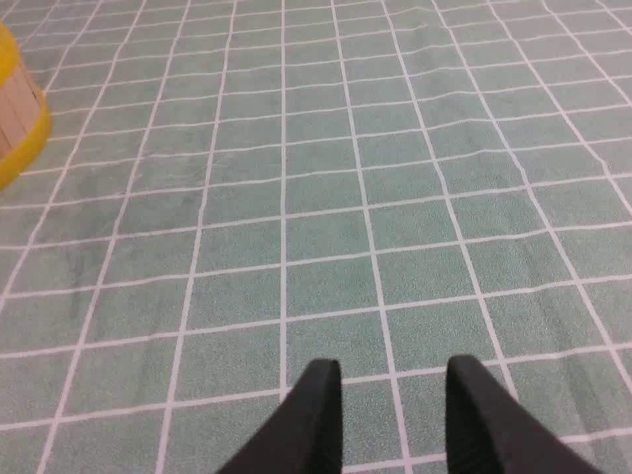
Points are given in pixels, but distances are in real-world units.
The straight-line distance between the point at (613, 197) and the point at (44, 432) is 304 millimetres.
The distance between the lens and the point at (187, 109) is 459 millimetres.
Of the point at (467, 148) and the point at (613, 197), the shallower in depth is the point at (613, 197).
